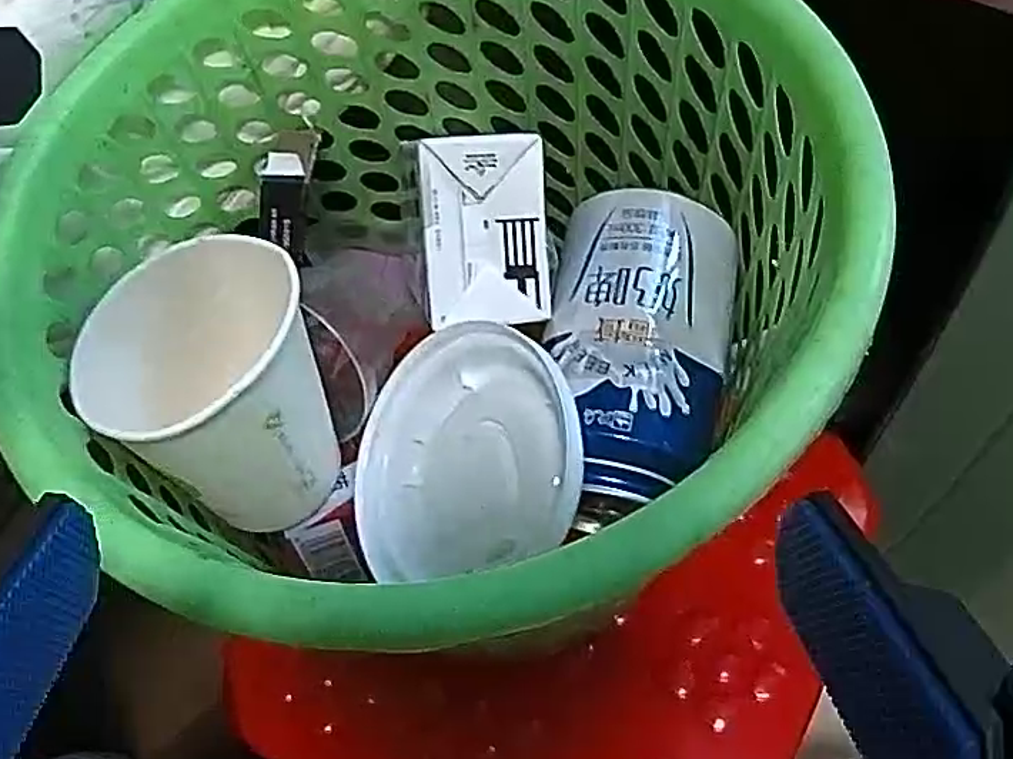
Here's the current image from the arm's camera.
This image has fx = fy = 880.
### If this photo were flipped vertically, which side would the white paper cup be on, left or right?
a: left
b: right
a

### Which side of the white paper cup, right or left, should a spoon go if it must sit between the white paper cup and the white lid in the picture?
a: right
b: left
a

